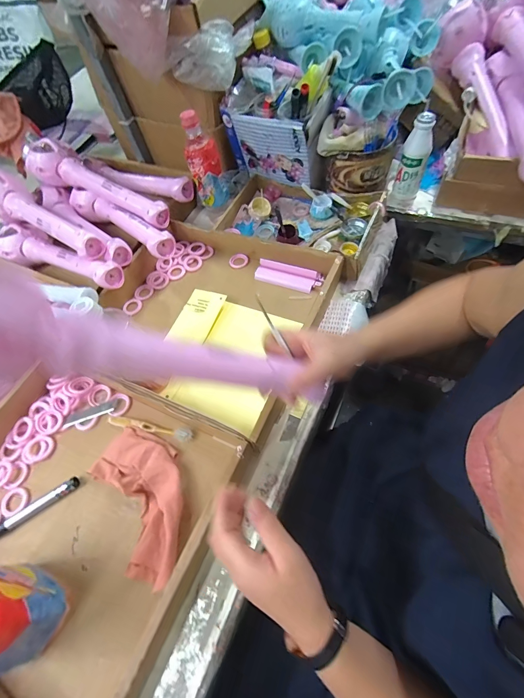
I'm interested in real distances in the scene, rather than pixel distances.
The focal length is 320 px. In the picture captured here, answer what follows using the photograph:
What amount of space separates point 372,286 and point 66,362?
1.653ft

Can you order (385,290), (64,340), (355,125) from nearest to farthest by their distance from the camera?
1. (64,340)
2. (355,125)
3. (385,290)

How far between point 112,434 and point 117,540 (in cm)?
13.9

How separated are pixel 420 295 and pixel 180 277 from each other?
1.432 feet

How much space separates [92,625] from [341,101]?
85.8cm

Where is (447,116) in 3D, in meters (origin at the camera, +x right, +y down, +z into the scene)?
(0.384, -0.482, 0.659)

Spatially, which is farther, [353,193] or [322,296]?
[353,193]

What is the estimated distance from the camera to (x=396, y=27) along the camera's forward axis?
0.561m

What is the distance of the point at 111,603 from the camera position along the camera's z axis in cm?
36.5

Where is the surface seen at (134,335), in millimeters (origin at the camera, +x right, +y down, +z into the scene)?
(-97, -10, 243)

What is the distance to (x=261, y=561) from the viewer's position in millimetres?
267

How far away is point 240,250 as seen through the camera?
635 millimetres

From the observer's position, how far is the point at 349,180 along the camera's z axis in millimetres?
623

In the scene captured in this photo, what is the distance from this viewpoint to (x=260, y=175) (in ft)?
2.300

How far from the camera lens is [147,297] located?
61.7cm

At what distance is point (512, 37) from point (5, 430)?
1126 mm

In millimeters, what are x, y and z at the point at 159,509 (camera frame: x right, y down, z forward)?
(-129, 203, 403)

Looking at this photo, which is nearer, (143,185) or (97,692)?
(97,692)

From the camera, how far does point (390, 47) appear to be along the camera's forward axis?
555mm

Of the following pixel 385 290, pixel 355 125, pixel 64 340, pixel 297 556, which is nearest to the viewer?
pixel 64 340

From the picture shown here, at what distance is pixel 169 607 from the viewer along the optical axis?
0.321m

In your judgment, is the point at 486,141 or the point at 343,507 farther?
the point at 486,141

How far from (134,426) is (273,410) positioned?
21.4 cm
